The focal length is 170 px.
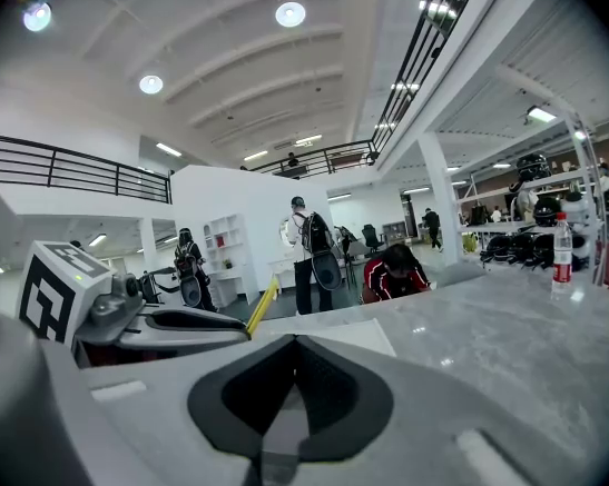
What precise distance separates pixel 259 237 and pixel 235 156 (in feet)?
20.09

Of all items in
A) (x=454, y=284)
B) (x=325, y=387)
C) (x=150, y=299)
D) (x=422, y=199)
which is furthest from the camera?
(x=422, y=199)

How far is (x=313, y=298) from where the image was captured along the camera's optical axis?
2691mm

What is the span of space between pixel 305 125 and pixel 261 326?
7.85m

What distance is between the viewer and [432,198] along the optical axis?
16.849ft

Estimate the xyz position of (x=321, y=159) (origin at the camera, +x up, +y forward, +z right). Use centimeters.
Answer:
(260.8, 499.4, 52.7)

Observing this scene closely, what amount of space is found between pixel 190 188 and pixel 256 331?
4476mm

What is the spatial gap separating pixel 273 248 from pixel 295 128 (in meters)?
5.87

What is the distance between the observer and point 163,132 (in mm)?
3980

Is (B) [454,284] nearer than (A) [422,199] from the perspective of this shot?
Yes

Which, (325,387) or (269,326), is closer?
(325,387)

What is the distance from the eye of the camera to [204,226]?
3.61 meters

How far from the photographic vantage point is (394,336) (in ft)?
1.19

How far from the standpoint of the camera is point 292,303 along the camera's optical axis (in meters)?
2.73

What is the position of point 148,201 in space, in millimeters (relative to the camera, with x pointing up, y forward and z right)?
(1045, 3083, -3676)

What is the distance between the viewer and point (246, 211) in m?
3.49

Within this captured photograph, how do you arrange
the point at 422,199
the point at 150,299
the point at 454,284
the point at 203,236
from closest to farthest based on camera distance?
1. the point at 454,284
2. the point at 150,299
3. the point at 203,236
4. the point at 422,199

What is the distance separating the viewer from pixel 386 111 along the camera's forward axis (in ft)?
10.70

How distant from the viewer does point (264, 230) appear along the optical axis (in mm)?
3452

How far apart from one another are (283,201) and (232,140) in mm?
5341

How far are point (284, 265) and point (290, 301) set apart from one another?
721 millimetres

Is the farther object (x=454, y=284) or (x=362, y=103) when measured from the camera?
(x=362, y=103)

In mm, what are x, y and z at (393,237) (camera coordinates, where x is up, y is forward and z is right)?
(214, 5323, 2995)
